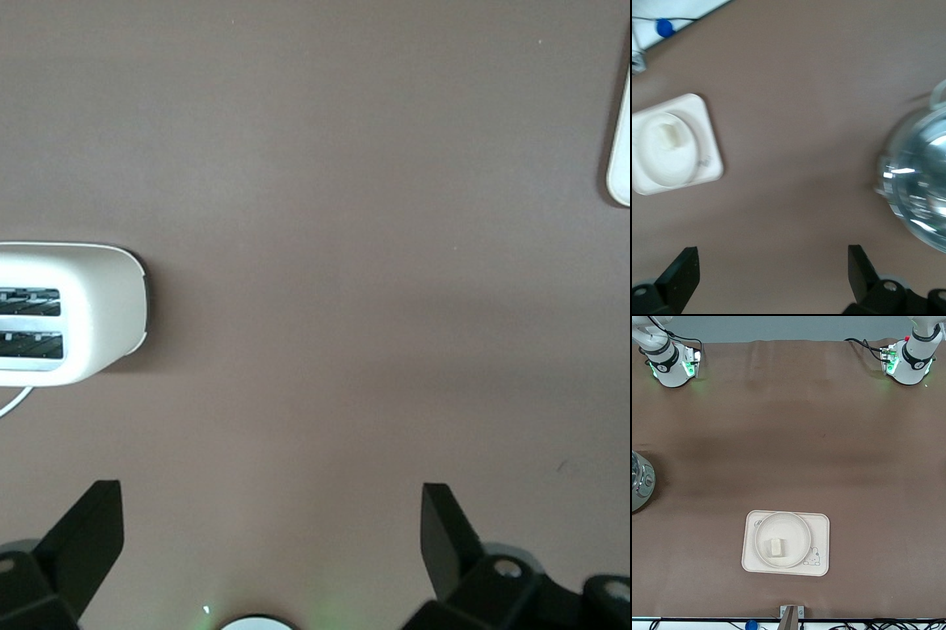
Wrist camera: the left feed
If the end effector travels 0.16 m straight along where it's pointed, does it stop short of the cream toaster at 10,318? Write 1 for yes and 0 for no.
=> 1
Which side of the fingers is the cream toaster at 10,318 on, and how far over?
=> left: 0.275 m
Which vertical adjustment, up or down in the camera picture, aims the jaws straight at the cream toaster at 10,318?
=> up
